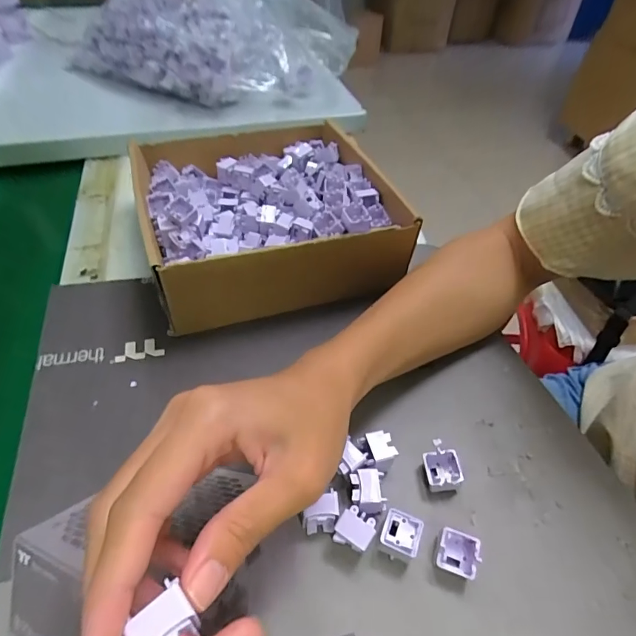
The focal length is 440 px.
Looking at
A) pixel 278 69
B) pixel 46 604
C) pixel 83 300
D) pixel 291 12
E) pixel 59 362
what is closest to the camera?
pixel 46 604

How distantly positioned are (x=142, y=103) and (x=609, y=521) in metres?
0.645

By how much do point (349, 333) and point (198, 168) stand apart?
28.5 centimetres

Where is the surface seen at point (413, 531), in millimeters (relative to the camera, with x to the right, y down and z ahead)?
(51, 114, 233)

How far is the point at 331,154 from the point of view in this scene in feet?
1.424

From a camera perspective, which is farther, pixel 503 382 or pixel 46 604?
pixel 503 382

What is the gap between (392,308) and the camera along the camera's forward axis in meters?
0.281

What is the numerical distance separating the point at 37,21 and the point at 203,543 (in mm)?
930

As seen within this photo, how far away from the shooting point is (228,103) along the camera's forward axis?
54.9cm

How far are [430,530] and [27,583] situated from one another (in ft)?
0.695

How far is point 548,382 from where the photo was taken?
21.67 inches

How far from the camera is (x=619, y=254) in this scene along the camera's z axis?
0.305 m

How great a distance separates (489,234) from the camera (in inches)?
14.30

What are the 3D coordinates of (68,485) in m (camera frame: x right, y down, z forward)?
(-0.142, 0.095, 0.248)

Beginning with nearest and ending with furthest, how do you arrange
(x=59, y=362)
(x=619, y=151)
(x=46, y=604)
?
(x=46, y=604) → (x=619, y=151) → (x=59, y=362)

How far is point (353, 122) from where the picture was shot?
59.2 cm

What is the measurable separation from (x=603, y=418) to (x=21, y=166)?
2.233 feet

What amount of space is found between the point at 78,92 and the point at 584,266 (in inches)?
24.82

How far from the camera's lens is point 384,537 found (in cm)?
23.0

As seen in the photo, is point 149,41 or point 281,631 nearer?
point 281,631

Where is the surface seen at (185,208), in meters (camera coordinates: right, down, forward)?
(-0.113, -0.093, 0.373)

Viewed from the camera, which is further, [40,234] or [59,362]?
[40,234]

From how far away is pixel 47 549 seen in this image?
0.751ft
